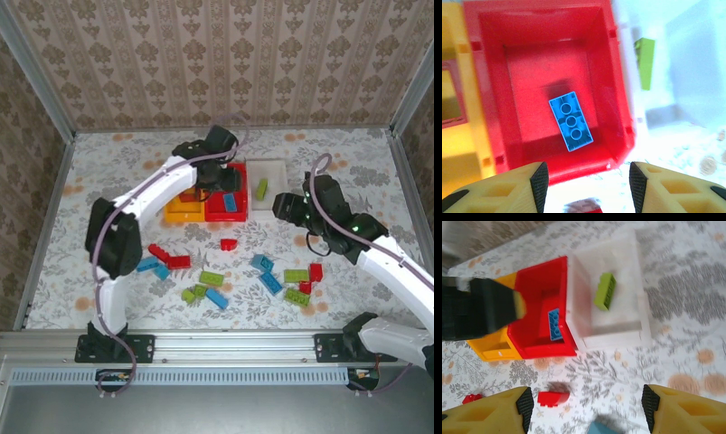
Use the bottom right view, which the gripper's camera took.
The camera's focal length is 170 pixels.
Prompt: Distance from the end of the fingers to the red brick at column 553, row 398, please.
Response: about 22.4 cm

